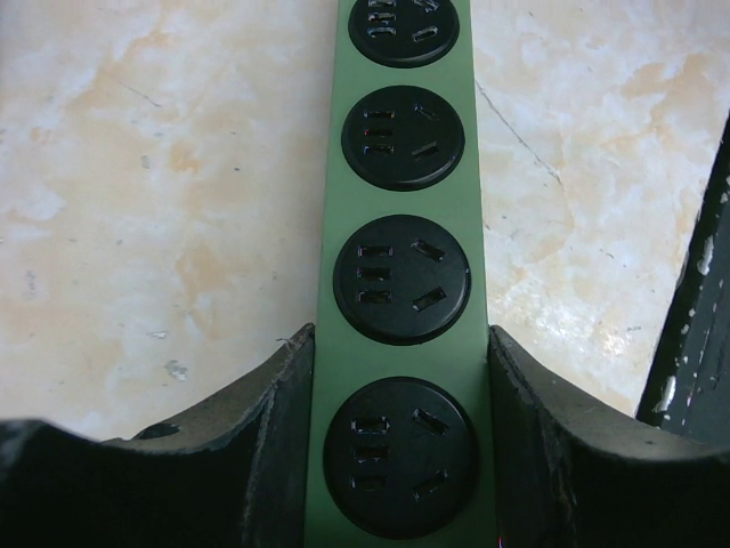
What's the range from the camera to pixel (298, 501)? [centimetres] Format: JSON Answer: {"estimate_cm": 10}
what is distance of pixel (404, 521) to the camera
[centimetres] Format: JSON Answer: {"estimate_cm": 11}
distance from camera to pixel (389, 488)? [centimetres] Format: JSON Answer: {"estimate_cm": 11}
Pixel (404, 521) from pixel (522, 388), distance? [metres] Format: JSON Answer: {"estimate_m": 0.04}
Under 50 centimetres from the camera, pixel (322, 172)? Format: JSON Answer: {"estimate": true}
